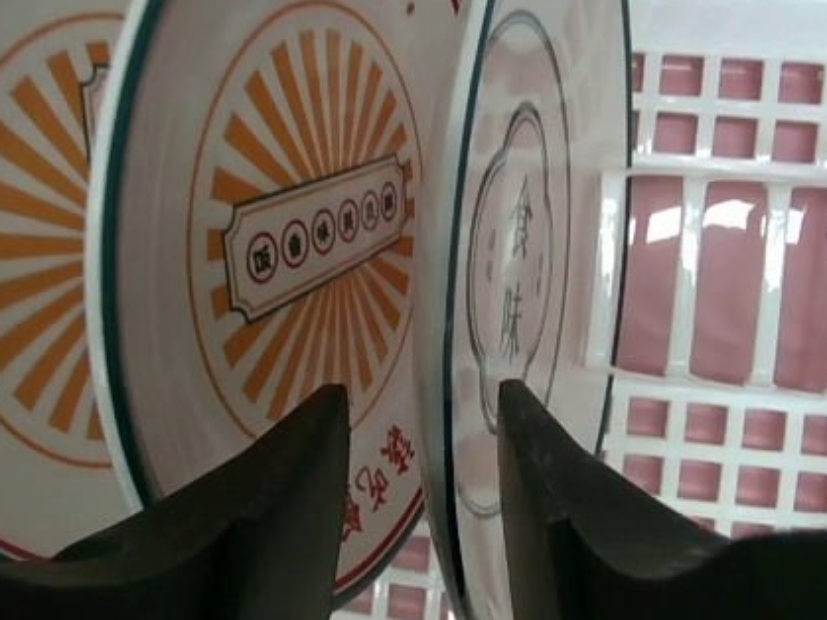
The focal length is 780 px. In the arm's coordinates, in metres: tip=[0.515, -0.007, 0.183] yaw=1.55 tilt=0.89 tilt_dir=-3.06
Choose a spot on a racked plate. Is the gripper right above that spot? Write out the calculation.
Racked plate: pixel (531, 123)
Spot straight below the gripper: (483, 354)
Gap right in the picture ≈ 0.021 m
Gap up in the picture ≈ 0.060 m
Picture right, in the arm's axes = (cos(yaw), sin(yaw)) = (cos(1.55), sin(1.55)) = (0.021, 1.000)
Picture up, in the arm's axes = (-sin(yaw), cos(yaw)) = (-1.000, 0.021)
Move = gap right × picture right + gap up × picture up = 0.021 × (0.021, 1.000) + 0.060 × (-1.000, 0.021) = (-0.060, 0.022) m
Target = tip + move = (0.515, -0.007) + (-0.060, 0.022) = (0.455, 0.015) m
Distance to move = √((-0.060)² + 0.022²) = 0.064 m
Lined up (within 0.02 m)? 0.064 ≥ 0.02, so no
